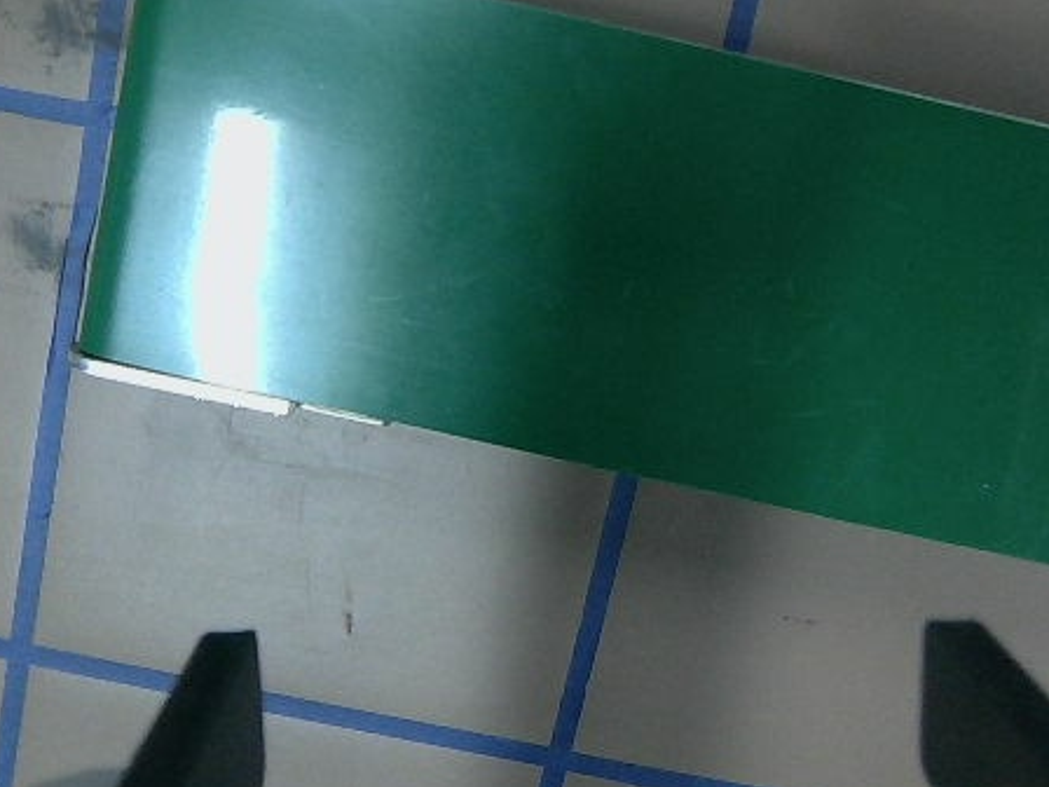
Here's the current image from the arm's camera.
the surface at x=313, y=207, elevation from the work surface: 7 cm.
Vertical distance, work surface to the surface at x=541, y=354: 7 cm.
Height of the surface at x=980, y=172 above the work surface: 7 cm.
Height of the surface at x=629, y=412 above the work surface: 7 cm.
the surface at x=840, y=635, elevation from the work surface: 0 cm.
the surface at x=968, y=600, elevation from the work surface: 0 cm.
